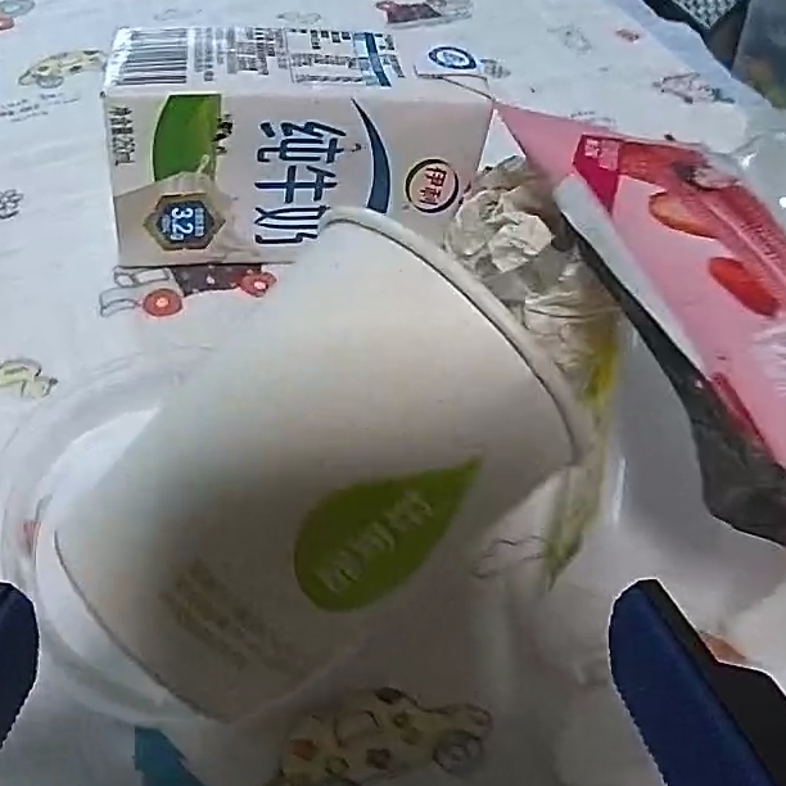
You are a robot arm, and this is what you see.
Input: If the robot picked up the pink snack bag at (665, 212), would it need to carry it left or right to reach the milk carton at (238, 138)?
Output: Left.
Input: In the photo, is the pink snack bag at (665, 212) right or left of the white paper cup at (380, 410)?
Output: Right.
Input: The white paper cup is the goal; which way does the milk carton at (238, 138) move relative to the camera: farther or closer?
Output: Closer.
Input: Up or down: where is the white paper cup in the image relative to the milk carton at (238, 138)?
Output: Down.
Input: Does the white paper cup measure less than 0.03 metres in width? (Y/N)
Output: N.
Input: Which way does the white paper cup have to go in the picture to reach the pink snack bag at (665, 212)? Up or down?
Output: Up.
